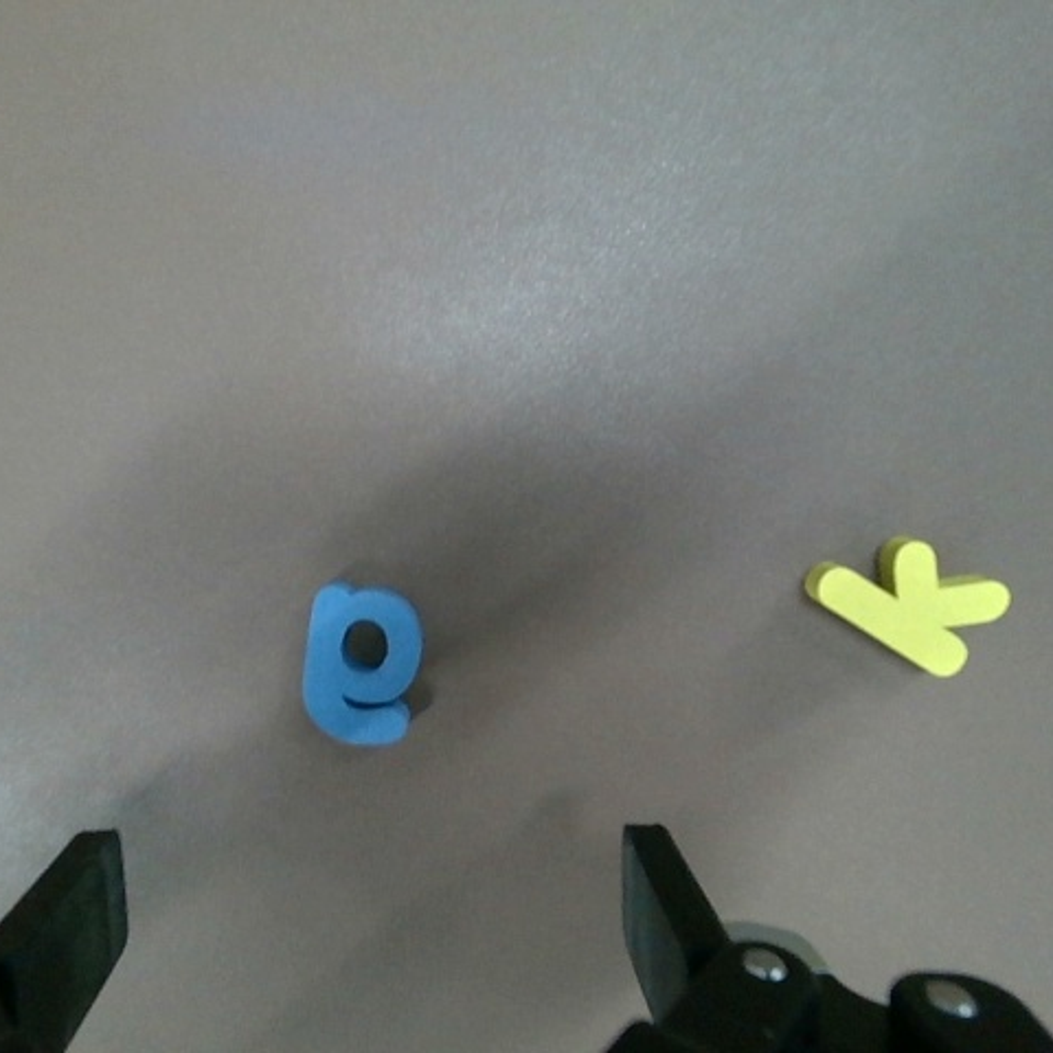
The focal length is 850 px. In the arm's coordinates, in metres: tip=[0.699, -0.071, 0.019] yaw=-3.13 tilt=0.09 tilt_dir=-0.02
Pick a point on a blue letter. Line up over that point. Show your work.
Blue letter: at (363, 663)
Going straight down, the gripper lands at: (390, 789)
Error right in the picture ~ -0.005 m
Error up in the picture ~ 0.029 m
Picture right, in the arm's axes = (cos(yaw), sin(yaw)) = (cos(-3.13), sin(-3.13)) = (-1.000, -0.012)
Picture up, in the arm's axes = (-sin(yaw), cos(yaw)) = (0.012, -1.000)
Move = error right * picture right + error up * picture up = -0.005 * (-1.000, -0.012) + 0.029 * (0.012, -1.000) = (0.005, -0.029) m
New position = tip + move = (0.699, -0.071) + (0.005, -0.029) = (0.704, -0.100) m
Length of the move = sqrt(0.005**2 + (-0.029)**2) = 0.029 m
Lined up before the move (within 0.02 m)? 0.029 >= 0.02, so no
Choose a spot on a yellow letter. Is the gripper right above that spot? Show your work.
Yellow letter: at (911, 604)
Going straight down, the gripper lands at: (390, 789)
Error right in the picture ~ 0.106 m
Error up in the picture ~ 0.044 m
Picture right, in the arm's axes = (cos(yaw), sin(yaw)) = (cos(-3.13), sin(-3.13)) = (-1.000, -0.012)
Picture up, in the arm's axes = (-sin(yaw), cos(yaw)) = (0.012, -1.000)
Move = error right * picture right + error up * picture up = 0.106 * (-1.000, -0.012) + 0.044 * (0.012, -1.000) = (-0.105, -0.045) m
New position = tip + move = (0.699, -0.071) + (-0.105, -0.045) = (0.594, -0.116) m
Length of the move = sqrt((-0.105)**2 + (-0.045)**2) = 0.114 m
Lined up (within 0.02 m)? 0.114 >= 0.02, so no
